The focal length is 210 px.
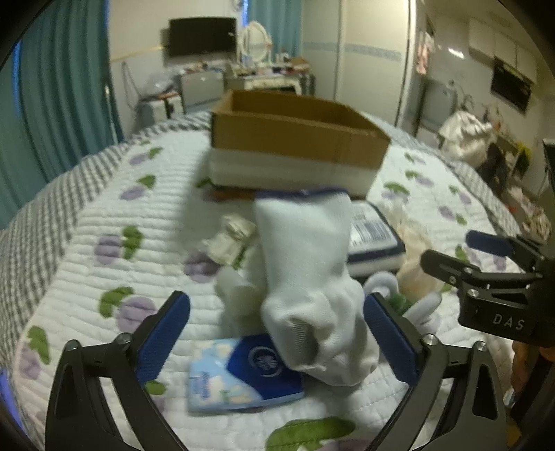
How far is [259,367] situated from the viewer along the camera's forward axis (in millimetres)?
116

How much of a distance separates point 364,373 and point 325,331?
1.83 inches

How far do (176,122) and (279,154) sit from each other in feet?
1.18

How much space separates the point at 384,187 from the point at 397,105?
2.12 meters

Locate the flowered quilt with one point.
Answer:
(87, 215)

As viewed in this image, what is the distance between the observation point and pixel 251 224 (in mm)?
221

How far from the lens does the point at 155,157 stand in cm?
31.9

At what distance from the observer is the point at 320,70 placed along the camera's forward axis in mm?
2051

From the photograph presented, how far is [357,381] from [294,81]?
251.6 cm

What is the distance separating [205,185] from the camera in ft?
0.93

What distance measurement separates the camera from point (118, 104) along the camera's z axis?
1239 millimetres

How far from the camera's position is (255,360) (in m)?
0.12

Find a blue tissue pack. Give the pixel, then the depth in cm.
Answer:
(243,375), 11.1 cm

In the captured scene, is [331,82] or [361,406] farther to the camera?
[331,82]

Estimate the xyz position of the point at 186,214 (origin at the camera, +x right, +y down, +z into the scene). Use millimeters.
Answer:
(-109, -24, 247)

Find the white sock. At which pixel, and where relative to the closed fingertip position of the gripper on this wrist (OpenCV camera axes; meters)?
(312, 278), offset (0.019, -0.012, -0.023)

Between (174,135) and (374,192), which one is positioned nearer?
(374,192)

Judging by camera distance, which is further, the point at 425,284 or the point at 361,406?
the point at 425,284

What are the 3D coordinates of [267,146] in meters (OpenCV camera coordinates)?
(-0.008, -0.091, 0.211)

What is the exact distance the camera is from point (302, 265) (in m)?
0.11
